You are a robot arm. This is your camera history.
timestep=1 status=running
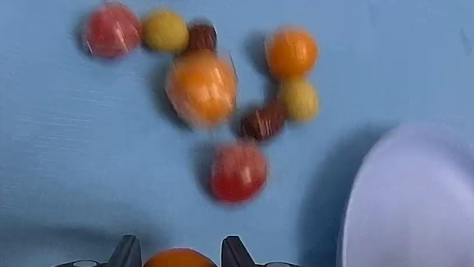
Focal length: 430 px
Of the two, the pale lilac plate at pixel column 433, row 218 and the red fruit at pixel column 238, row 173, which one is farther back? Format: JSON {"value": "pale lilac plate"}
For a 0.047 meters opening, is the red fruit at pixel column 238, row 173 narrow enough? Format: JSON {"value": true}
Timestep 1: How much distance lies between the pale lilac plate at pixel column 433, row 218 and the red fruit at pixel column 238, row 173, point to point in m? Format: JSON {"value_m": 0.163}
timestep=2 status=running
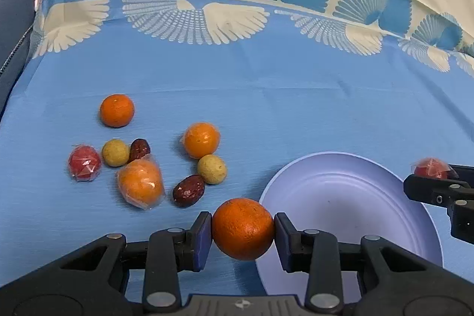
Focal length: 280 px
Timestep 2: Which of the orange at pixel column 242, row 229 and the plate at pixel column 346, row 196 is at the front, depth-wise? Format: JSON {"value": "orange"}
